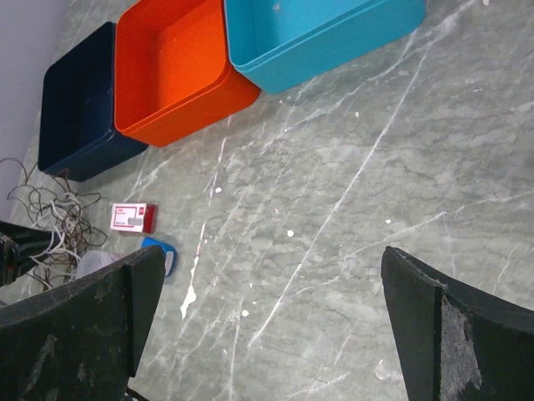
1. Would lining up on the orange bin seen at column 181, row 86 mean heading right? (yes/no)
no
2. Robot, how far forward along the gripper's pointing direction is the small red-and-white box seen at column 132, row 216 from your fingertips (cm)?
22.3 centimeters
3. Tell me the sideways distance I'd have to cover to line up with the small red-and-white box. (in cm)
19.4 centimeters left
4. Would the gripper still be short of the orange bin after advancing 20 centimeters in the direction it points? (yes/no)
yes
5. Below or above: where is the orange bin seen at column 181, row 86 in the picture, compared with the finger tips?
above
